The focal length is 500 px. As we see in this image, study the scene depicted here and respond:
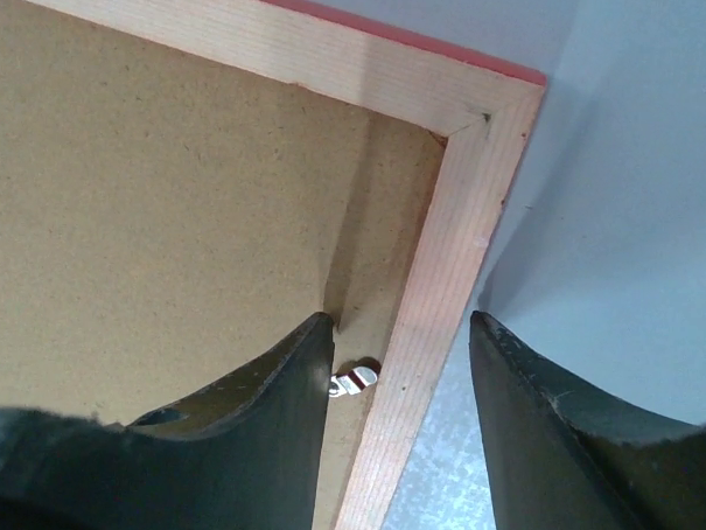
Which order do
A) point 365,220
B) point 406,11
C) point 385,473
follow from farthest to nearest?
point 385,473 > point 365,220 > point 406,11

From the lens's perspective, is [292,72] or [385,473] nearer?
[292,72]

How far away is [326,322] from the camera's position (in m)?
0.132

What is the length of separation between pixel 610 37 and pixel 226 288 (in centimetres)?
12.6

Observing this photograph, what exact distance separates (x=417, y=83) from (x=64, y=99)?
0.103 m

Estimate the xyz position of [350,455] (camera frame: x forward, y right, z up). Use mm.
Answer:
(186, 0, -70)

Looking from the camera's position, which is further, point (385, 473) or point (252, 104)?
point (385, 473)

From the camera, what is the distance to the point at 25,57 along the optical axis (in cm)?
14.8

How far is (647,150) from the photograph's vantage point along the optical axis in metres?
0.111

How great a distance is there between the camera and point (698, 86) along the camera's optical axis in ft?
0.332

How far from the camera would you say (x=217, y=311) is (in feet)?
0.557

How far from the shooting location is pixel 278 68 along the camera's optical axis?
12.4 centimetres

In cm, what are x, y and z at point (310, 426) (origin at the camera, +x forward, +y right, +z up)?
(11.3, -0.9, -3.6)

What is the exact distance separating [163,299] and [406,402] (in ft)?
0.289

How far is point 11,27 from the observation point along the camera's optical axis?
0.145 meters

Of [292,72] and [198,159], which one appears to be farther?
[198,159]

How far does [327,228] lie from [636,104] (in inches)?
3.27

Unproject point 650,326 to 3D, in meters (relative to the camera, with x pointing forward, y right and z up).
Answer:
(0.130, 0.082, -0.017)

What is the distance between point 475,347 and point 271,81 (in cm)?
8.6

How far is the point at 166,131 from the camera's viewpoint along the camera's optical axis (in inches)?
5.65

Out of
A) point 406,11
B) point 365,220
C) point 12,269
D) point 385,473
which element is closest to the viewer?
point 406,11

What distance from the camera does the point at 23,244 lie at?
0.607 feet
